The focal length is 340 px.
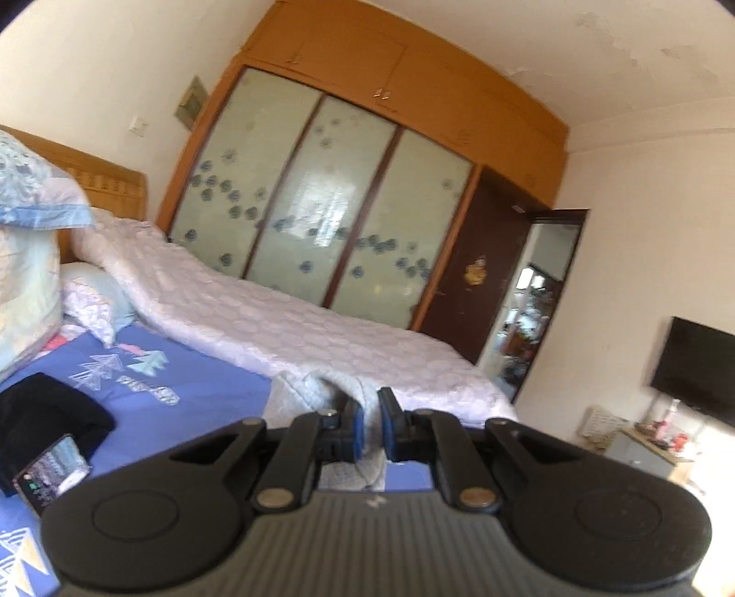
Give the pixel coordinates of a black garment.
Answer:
(50, 408)

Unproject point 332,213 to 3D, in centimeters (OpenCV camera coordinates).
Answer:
(-31.2, -73.8, 236.9)

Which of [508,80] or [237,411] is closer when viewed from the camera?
[237,411]

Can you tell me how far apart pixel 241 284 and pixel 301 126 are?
130.4cm

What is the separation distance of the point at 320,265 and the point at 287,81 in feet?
4.67

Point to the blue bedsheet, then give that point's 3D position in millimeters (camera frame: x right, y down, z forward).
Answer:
(206, 413), at (-395, 226, 713)

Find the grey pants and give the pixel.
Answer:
[317,395]

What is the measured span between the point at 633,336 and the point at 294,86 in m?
2.87

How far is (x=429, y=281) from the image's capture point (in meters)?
2.63

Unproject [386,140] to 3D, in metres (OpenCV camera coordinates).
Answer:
(0.078, -1.309, 2.315)

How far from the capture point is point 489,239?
2.94m

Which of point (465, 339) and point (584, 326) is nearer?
point (584, 326)

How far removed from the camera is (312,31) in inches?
74.01

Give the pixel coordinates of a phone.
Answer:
(50, 468)

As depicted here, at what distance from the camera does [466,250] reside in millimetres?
2879

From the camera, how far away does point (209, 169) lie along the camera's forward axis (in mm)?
2076

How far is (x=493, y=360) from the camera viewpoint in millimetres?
3383

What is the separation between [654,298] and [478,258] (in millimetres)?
1616

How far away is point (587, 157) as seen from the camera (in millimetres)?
2494

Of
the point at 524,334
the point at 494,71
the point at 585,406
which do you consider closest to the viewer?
the point at 585,406

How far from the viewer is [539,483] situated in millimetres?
60
